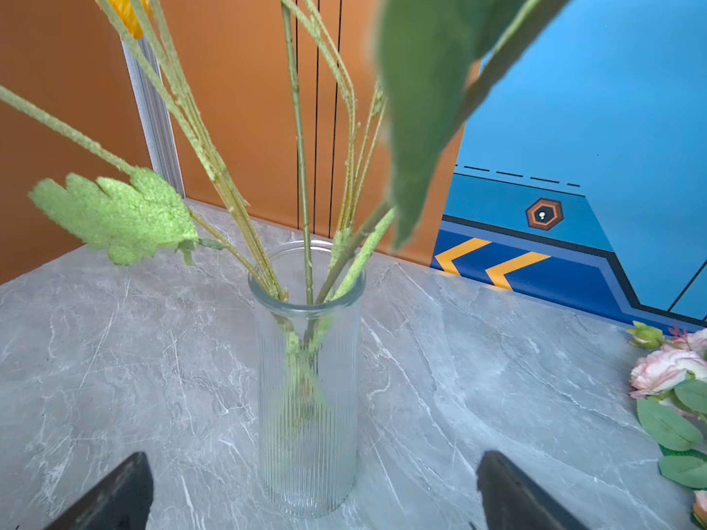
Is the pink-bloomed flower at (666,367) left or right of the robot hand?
right
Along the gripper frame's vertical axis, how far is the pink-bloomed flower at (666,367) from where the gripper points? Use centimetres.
down by 14.2 cm
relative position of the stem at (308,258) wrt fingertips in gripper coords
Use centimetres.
left by 0.2 cm, up by 0.9 cm, forward by 12.1 cm
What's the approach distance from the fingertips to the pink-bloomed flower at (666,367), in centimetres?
approximately 19.9 cm
